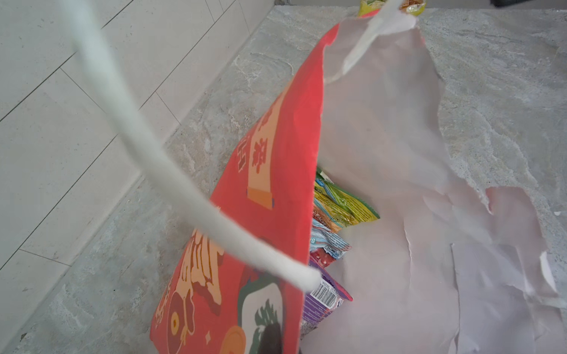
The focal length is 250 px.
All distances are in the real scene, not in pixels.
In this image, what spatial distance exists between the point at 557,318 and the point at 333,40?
0.349 m

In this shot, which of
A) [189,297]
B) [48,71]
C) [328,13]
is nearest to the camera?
[189,297]

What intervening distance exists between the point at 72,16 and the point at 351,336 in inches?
22.15

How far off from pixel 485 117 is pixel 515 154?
0.232 ft

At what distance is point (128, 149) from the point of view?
47.0cm

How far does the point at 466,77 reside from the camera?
0.449 m

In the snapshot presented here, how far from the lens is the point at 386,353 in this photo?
270 mm

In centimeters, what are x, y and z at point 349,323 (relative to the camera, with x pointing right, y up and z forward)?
(7.7, -16.1, 29.1)

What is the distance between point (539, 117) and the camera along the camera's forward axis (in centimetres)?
38.0

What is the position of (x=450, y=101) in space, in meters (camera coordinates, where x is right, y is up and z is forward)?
(0.274, 0.115, 0.431)

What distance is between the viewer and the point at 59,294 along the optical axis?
0.395 metres

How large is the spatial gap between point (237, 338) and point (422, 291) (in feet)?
0.901

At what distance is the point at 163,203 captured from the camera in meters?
0.448

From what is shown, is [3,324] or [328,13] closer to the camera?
[3,324]

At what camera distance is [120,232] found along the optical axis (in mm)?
433

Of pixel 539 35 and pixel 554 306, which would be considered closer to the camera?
pixel 554 306

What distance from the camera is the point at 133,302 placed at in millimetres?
359

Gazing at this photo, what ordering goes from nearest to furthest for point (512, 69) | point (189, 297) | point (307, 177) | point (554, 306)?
1. point (307, 177)
2. point (189, 297)
3. point (554, 306)
4. point (512, 69)

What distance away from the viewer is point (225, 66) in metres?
0.633

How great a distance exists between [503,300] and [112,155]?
0.613 metres

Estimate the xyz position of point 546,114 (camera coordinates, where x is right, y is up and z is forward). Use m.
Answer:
(0.376, 0.083, 0.381)

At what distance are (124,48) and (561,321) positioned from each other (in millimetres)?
685

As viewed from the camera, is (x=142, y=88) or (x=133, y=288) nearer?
(x=133, y=288)
